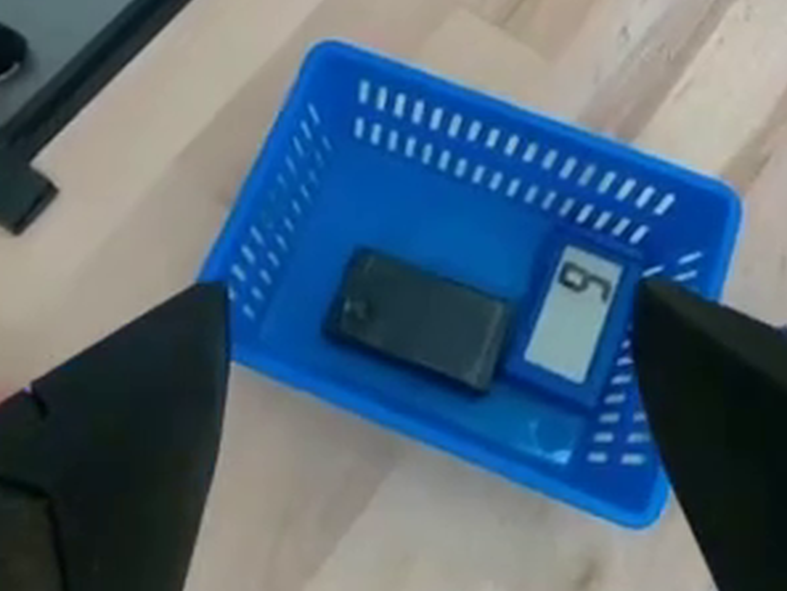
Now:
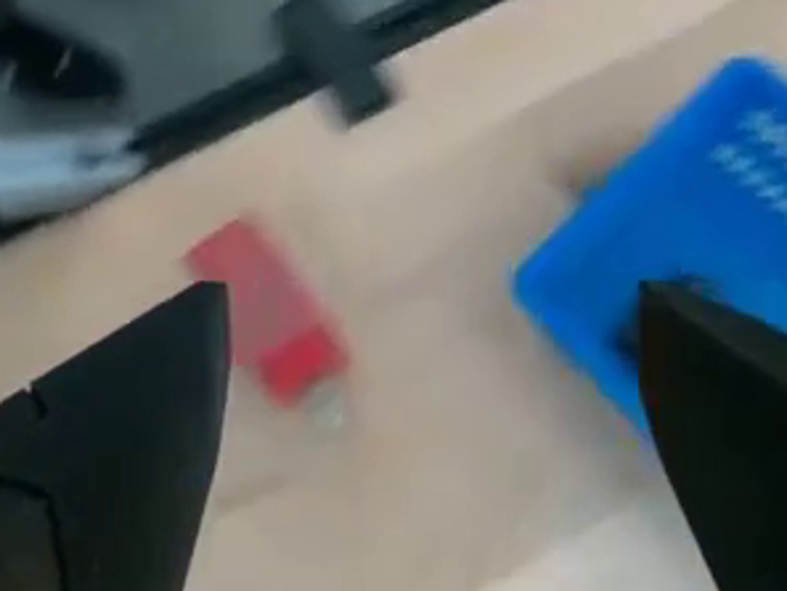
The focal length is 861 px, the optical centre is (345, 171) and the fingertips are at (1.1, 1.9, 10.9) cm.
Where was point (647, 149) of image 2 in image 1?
[265, 157]
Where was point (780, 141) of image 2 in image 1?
[389, 102]
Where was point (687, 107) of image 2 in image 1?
[288, 105]
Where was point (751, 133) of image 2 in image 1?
[370, 103]
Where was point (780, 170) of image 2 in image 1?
[405, 127]
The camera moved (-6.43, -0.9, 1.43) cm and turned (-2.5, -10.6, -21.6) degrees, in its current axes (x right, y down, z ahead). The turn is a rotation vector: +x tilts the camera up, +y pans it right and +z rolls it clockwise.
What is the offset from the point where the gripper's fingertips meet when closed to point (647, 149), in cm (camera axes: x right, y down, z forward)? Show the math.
Same point in image 1: (265, 157)
Lens distortion: small
With the camera's turn undone = (265, 157) rotated by (2.5, 10.6, 21.6) degrees = (439, 121)
Shift in x = 439 - 647 = -208 px
Pixels from centre = 439 - 345 = 94 px
Depth = (focal length * move right - pixels from centre * move ahead) / shift = (861 * (-6.43) - 94 * 1.43) / (-208) = (-5536.23 - 134.42) / (-208) = -5670.65 / (-208) = 27.3 cm
Right of the camera = (x - centre x) * depth / focal length = (647 - 345) * 27.3 / 861 = 9.6 cm
Down from the camera = (y - centre y) * depth / focal length = (149 - 171) * 27.3 / 861 = -0.7 cm
From the fingertips = (right, down, depth) - fingertips = (9.6, -0.7, 27.3) - (1.1, 1.9, 10.9) = (8.5, -2.6, 16.4) cm
Between the fingers? no
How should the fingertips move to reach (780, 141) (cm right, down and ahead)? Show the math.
Same point in image 1: (389, 102)
Lens distortion: small
With the camera's turn undone = (389, 102) rotated by (2.5, 10.6, 21.6) degrees = (579, 114)
Shift in x = 579 - 780 = -201 px
Pixels from centre = 579 - 345 = 234 px
Depth = (focal length * move right - pixels from centre * move ahead) / shift = (861 * (-6.43) - 234 * 1.43) / (-201) = (-5536.23 - 334.62) / (-201) = -5870.85 / (-201) = 29.2 cm
Right of the camera = (x - centre x) * depth / focal length = (780 - 345) * 29.2 / 861 = 14.8 cm
Down from the camera = (y - centre y) * depth / focal length = (141 - 171) * 29.2 / 861 = -1.0 cm
From the fingertips = (right, down, depth) - fingertips = (14.8, -1.0, 29.2) - (1.1, 1.9, 10.9) = (13.7, -2.9, 18.3) cm
Between the fingers? no
